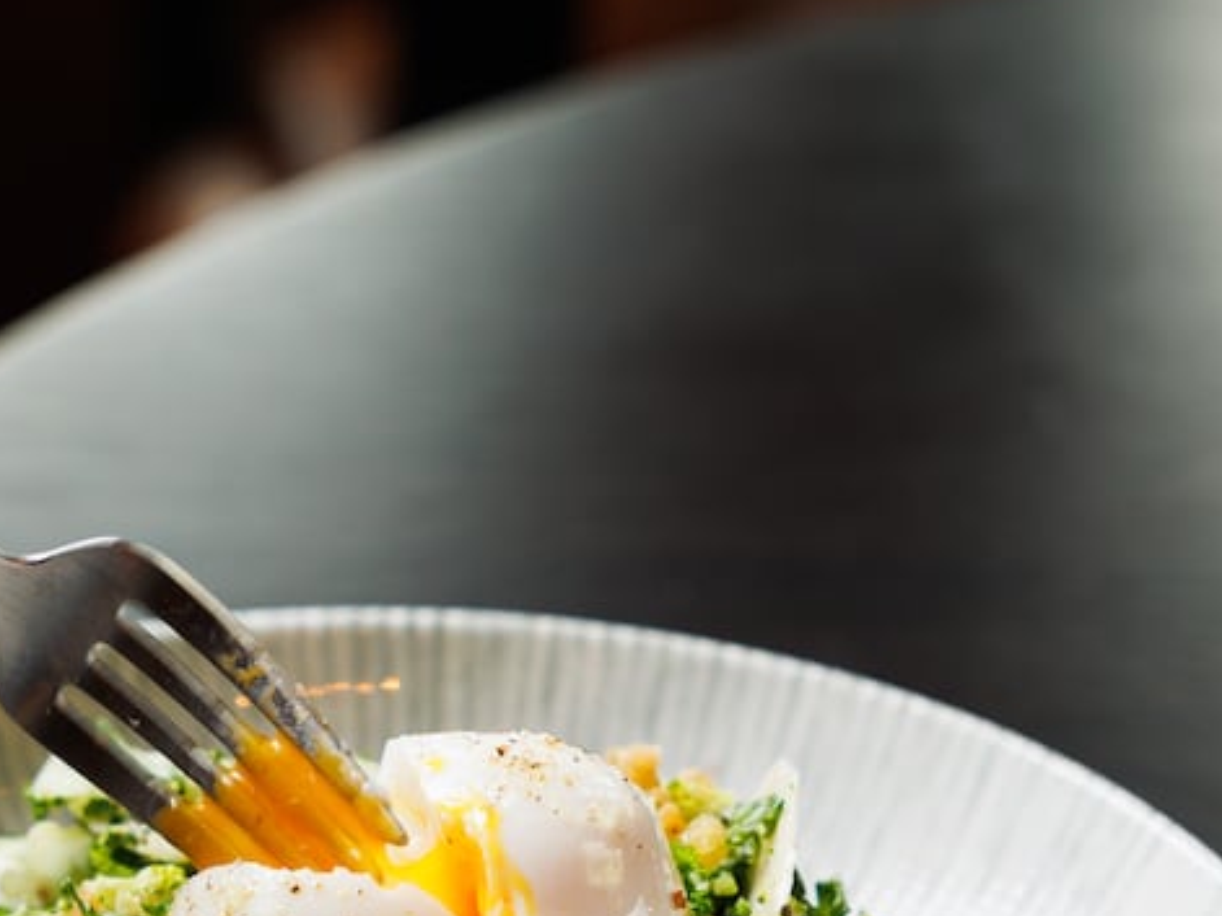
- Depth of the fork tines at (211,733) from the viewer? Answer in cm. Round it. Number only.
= 65
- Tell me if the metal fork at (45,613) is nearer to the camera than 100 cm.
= yes
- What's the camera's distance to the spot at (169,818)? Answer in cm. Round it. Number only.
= 65
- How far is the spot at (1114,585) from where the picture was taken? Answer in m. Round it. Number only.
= 0.82
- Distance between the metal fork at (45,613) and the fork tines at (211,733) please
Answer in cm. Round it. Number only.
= 3
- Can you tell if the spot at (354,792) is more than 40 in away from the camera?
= no
